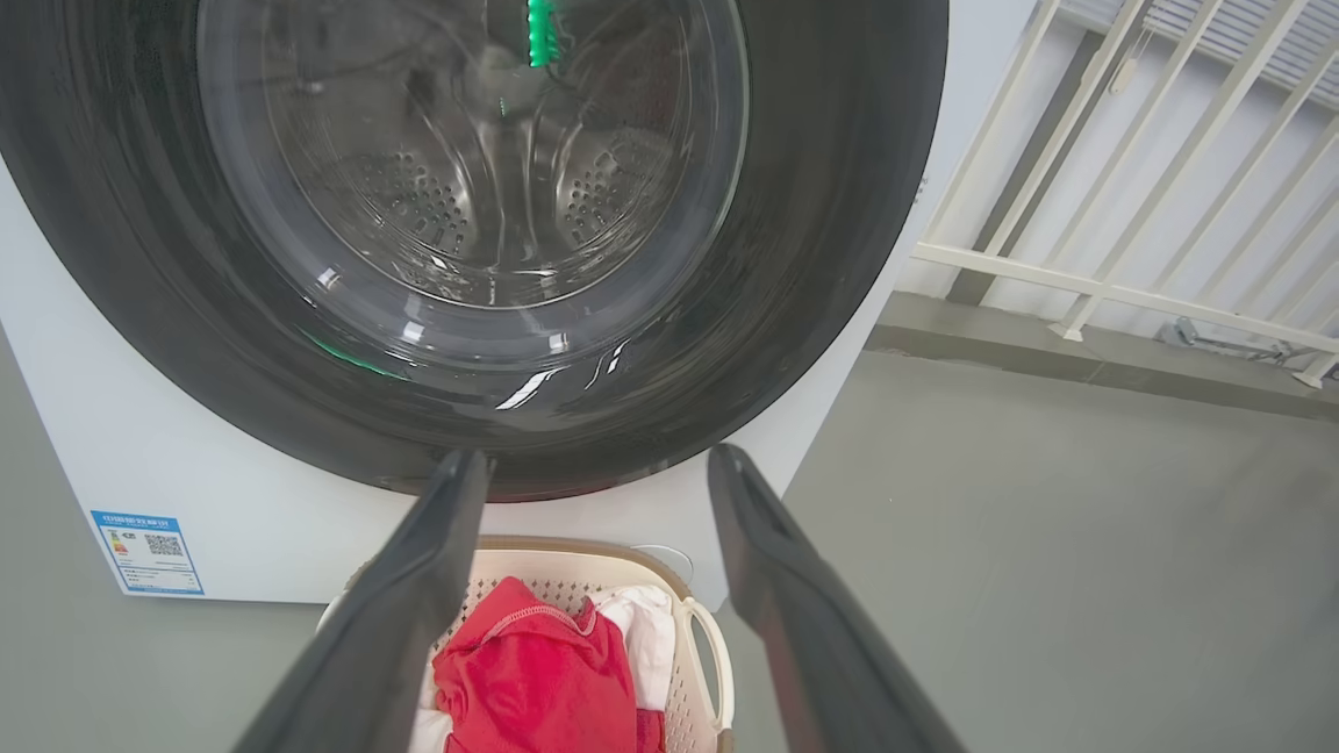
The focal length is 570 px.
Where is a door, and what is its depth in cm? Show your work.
Location: (838, 196)
Edges: (44, 233), (897, 233)
Apparent size = 897 - 44 = 853 px
Actual size ≈ 47.8 cm
Distance = focal length · actual size / apparent size = 570 · 47.8 / 853 = 31.9 cm
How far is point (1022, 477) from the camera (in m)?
0.99
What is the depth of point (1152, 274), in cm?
135.4
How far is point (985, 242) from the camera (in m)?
1.38
